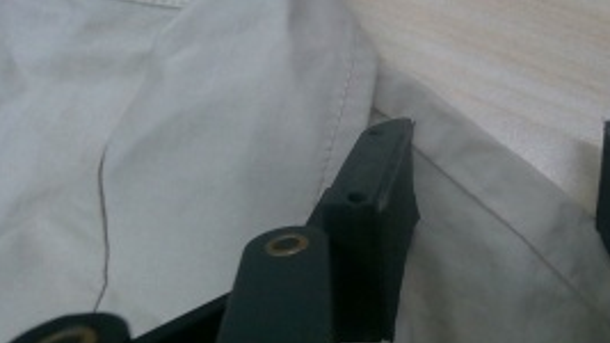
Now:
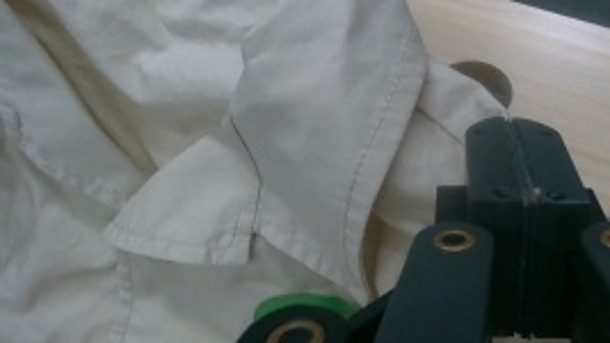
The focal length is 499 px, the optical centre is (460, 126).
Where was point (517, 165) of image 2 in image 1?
on the gripper
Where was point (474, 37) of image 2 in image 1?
out of view
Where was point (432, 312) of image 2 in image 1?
on the gripper
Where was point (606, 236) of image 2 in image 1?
on the gripper
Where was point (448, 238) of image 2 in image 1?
on the gripper
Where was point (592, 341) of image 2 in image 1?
on the gripper
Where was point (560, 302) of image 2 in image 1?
on the gripper
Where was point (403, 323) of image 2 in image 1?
on the gripper
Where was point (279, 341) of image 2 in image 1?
on the gripper
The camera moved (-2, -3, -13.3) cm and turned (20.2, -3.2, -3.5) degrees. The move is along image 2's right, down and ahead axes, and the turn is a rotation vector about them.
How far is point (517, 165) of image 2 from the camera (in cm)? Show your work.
Same point in image 1: it moves with the camera, so can't triangulate
Depth: about 8.8 cm
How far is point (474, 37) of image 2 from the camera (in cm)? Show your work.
Same point in image 1: out of view, so can't triangulate
Depth: about 32.9 cm
